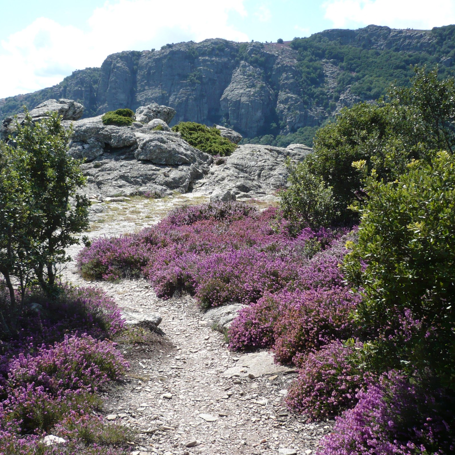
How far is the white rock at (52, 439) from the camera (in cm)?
395.7
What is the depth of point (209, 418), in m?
4.957
